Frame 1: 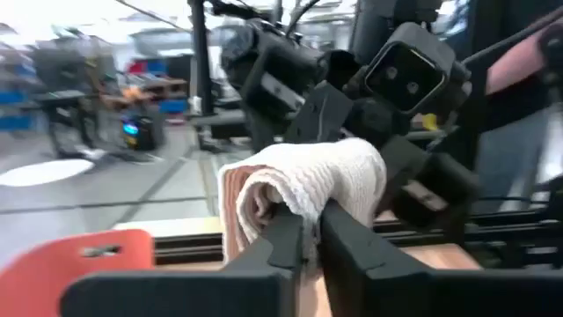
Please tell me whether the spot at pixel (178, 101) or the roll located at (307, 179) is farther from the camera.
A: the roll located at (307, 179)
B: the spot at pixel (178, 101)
B
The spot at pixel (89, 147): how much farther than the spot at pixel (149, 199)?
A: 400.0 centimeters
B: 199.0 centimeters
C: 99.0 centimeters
C
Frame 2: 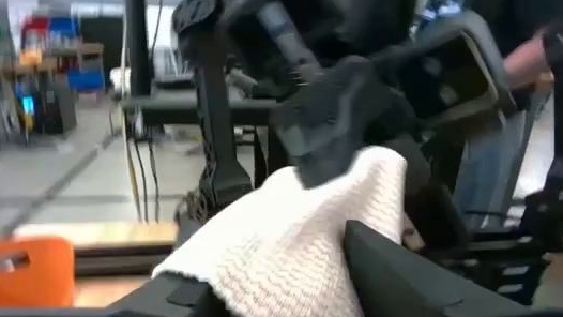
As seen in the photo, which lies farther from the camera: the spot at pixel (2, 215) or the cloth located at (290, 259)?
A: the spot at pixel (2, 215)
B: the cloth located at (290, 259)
A
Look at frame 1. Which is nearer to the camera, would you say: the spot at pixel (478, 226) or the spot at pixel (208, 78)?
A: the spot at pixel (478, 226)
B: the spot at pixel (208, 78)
A
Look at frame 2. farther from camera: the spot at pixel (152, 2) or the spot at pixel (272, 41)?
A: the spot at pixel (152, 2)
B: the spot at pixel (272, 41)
A
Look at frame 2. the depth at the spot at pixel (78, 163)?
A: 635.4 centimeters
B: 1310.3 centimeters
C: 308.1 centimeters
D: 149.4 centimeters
C
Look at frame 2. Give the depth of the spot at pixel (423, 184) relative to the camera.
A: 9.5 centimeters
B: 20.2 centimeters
B
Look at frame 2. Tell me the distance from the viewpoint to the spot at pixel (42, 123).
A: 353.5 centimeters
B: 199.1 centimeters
A
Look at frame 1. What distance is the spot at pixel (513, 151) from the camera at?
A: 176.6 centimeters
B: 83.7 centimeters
B
